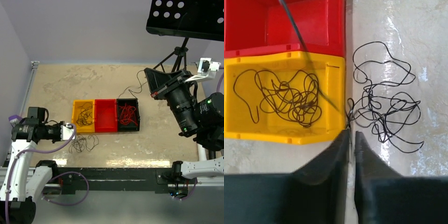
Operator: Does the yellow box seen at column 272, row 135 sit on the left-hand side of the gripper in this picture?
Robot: yes
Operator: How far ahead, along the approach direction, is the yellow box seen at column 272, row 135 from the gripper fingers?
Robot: about 6.6cm
